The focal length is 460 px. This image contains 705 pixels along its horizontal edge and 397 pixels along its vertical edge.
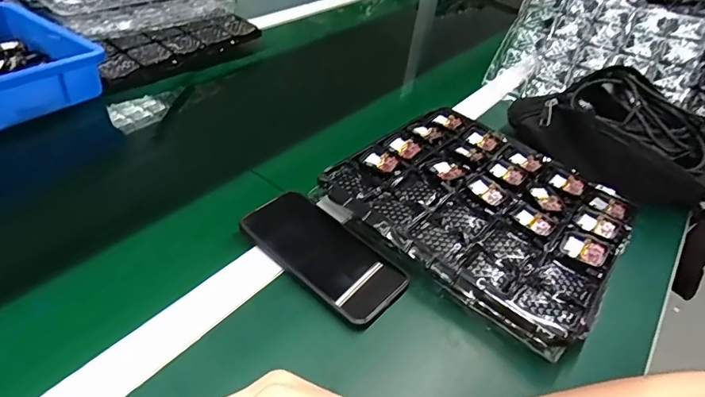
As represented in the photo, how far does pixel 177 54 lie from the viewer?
69.7cm

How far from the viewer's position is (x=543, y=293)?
1.365 ft

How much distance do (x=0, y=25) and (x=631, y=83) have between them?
2.863 ft

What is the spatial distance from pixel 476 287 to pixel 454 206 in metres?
0.120

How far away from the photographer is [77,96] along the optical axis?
1.908ft

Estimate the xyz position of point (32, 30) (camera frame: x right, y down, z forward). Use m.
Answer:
(-0.468, -0.246, 0.675)

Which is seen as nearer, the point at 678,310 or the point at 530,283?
the point at 530,283

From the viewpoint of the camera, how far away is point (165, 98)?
0.841 meters

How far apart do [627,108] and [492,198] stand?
0.753 feet

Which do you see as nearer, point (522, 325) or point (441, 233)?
point (522, 325)

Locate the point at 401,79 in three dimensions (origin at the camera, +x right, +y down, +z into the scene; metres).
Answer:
(0.161, -0.395, 1.524)

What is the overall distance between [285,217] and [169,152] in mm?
374

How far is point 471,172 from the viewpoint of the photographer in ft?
1.749

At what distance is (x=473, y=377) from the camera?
0.374 meters

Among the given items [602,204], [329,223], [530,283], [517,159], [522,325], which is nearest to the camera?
[522,325]

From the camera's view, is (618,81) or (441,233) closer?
(441,233)

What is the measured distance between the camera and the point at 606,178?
0.573 meters

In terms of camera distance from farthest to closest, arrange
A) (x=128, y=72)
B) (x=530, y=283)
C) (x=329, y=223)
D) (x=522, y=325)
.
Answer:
(x=128, y=72)
(x=329, y=223)
(x=530, y=283)
(x=522, y=325)

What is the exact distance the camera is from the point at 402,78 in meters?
1.531

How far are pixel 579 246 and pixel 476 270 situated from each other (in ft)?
0.398

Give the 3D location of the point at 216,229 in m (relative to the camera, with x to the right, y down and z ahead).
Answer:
(-0.184, 0.042, 0.622)

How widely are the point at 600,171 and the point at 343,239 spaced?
34.6cm

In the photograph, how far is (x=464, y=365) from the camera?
0.379 m
